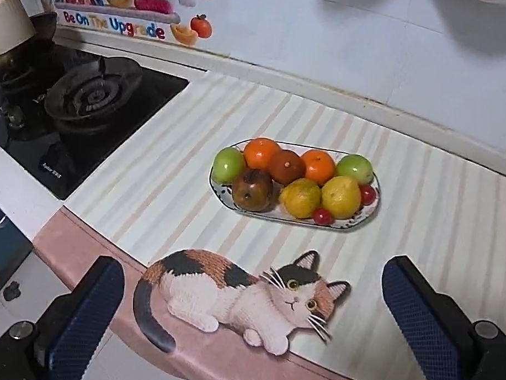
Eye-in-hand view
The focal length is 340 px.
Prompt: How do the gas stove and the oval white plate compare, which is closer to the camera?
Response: the oval white plate

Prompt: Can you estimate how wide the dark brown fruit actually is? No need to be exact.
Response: 3 in

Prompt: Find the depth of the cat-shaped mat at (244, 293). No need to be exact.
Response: 18 in

